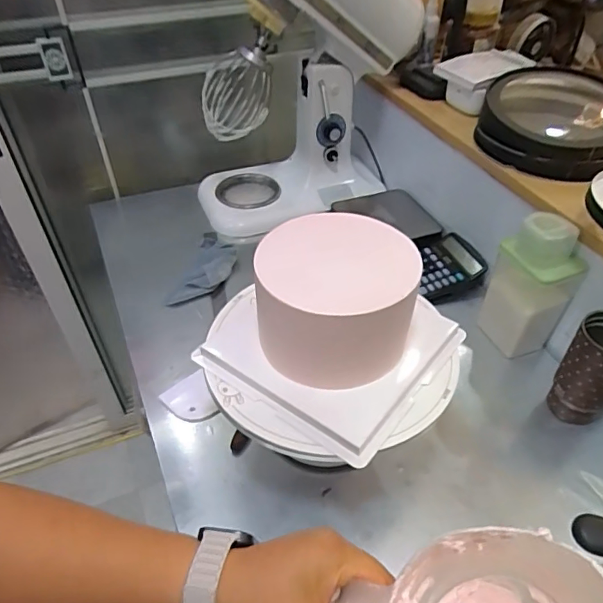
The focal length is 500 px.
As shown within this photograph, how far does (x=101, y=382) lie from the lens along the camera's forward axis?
5.305 feet

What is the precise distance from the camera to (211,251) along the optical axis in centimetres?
94.3

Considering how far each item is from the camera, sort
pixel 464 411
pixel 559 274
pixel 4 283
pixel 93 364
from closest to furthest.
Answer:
pixel 559 274, pixel 464 411, pixel 4 283, pixel 93 364

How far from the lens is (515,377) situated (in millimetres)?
768

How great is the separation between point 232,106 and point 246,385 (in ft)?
1.959

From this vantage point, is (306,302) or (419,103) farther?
(419,103)

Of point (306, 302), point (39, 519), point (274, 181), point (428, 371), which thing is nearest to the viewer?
point (39, 519)

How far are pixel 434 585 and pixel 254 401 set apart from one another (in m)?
0.258

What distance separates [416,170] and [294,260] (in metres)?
0.573

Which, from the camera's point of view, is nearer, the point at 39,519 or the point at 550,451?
the point at 39,519

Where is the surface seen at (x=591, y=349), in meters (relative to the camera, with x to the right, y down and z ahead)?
(0.351, 0.061, 0.595)

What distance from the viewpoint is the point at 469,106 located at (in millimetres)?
924

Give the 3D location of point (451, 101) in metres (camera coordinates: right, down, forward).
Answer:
(0.274, -0.358, 0.953)

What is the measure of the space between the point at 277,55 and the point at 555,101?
560mm

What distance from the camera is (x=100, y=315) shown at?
60.32 inches

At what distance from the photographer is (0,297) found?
1.420 metres

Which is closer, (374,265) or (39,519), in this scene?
(39,519)

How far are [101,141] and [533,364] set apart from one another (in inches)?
38.44

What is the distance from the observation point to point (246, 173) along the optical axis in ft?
3.695

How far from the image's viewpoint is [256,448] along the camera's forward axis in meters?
0.641

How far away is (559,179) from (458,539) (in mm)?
636

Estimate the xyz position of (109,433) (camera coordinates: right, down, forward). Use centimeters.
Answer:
(-62.7, 43.8, 160.9)

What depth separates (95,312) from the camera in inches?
60.53
